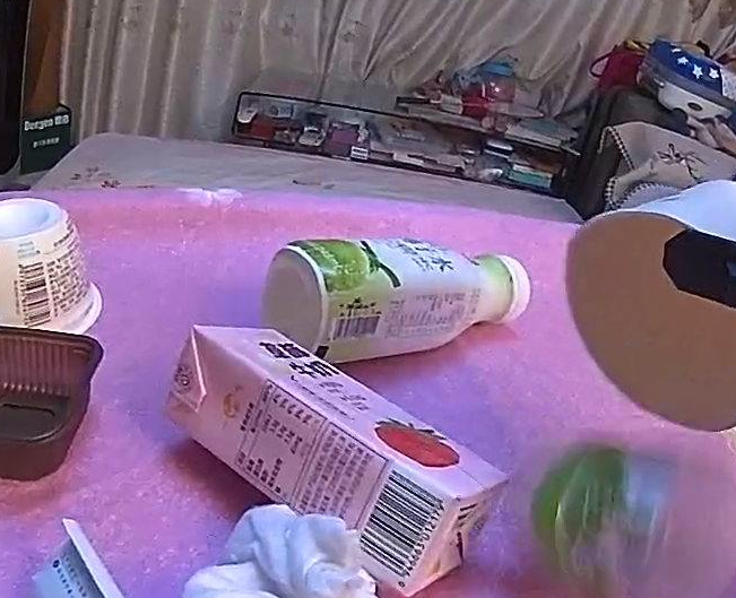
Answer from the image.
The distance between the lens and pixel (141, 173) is 2.069 meters.
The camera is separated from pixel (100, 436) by 0.262 meters.
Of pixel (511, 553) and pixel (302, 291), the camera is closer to pixel (511, 553).
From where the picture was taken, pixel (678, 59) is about 2.118 meters away.
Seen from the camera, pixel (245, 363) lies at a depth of 0.236 meters.
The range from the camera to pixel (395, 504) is 0.202 meters.
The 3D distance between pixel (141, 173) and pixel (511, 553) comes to 2.039 meters.
